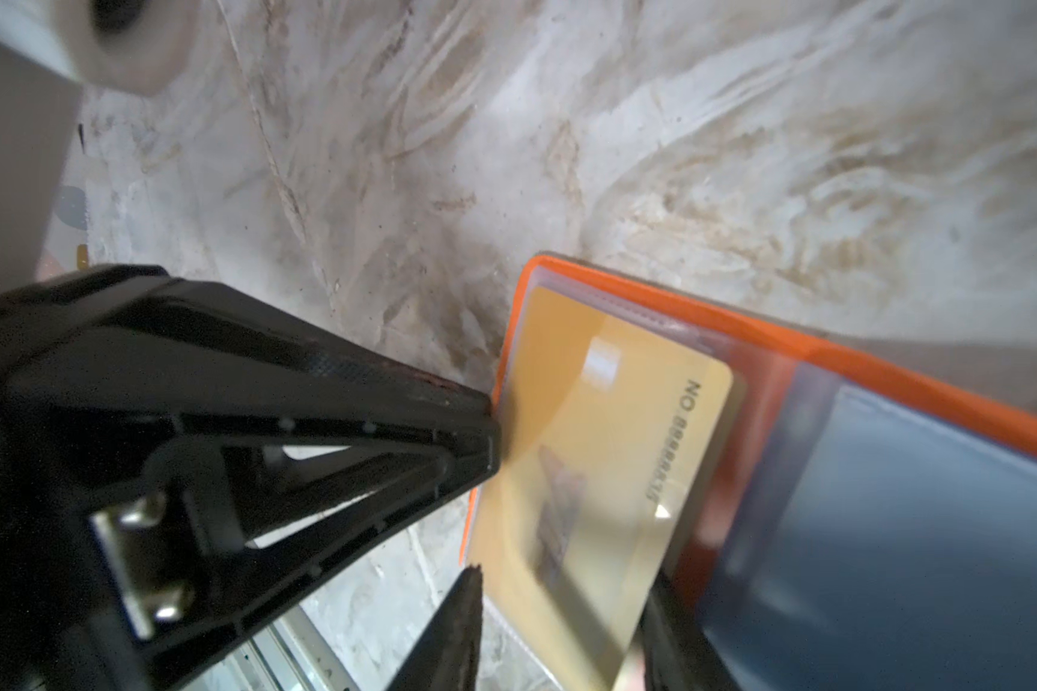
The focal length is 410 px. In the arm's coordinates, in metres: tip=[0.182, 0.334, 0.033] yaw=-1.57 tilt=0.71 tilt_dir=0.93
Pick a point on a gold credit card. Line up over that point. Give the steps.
Gold credit card: at (605, 467)
Spot straight below the gripper: (566, 580)
Offset right in the image ≈ 0.010 m
Offset up in the image ≈ 0.028 m
Image right, in the arm's axes = (cos(yaw), sin(yaw)) = (cos(-1.57), sin(-1.57)) = (0.001, -1.000)
Image up, in the arm's axes = (-sin(yaw), cos(yaw)) = (1.000, 0.001)
Move = offset right × image right + offset up × image up = 0.010 × (0.001, -1.000) + 0.028 × (1.000, 0.001) = (0.028, -0.010) m
Goal = tip + move = (0.182, 0.334) + (0.028, -0.010) = (0.210, 0.324) m
Distance to move = √(0.028² + (-0.010)²) = 0.030 m
Lined up before moving (within 0.02 m)? 0.030 ≥ 0.02, so no
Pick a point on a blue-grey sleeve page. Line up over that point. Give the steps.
Blue-grey sleeve page: at (929, 560)
Spot straight below the gripper: (566, 580)
Offset right in the image ≈ 0.066 m
Offset up in the image ≈ 0.021 m
Image right, in the arm's axes = (cos(yaw), sin(yaw)) = (cos(-1.57), sin(-1.57)) = (0.001, -1.000)
Image up, in the arm's axes = (-sin(yaw), cos(yaw)) = (1.000, 0.001)
Move = offset right × image right + offset up × image up = 0.066 × (0.001, -1.000) + 0.021 × (1.000, 0.001) = (0.021, -0.066) m
Goal = tip + move = (0.182, 0.334) + (0.021, -0.066) = (0.203, 0.268) m
Distance to move = √(0.021² + (-0.066)²) = 0.069 m
Lined up before moving (within 0.02 m)? 0.069 ≥ 0.02, so no
